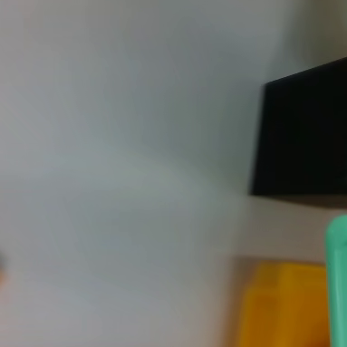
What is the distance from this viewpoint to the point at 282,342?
276 millimetres

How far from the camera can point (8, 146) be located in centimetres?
27.8

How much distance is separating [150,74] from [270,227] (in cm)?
11.8

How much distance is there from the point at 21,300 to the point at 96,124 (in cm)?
9.6

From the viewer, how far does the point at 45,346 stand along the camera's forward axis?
282mm

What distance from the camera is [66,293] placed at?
0.29 metres

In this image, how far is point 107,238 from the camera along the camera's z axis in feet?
0.97

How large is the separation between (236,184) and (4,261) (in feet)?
0.44

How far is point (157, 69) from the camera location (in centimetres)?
30.9

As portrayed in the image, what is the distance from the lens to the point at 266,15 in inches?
13.31

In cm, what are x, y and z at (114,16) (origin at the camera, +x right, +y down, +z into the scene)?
(-3.1, -8.3, 30.0)

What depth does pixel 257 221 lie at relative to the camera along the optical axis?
1.090ft

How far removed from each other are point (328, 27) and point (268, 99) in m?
0.07

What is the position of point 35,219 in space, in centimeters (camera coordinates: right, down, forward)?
(-6.8, 2.3, 28.2)

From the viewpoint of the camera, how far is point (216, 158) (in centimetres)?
32.2

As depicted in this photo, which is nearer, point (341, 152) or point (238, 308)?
point (341, 152)

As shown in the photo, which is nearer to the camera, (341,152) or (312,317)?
(341,152)

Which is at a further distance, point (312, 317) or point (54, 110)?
point (312, 317)

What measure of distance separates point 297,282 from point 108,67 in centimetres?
15.0

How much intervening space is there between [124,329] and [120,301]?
15 mm

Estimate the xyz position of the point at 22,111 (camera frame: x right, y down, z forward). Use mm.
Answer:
(-74, -30, 281)
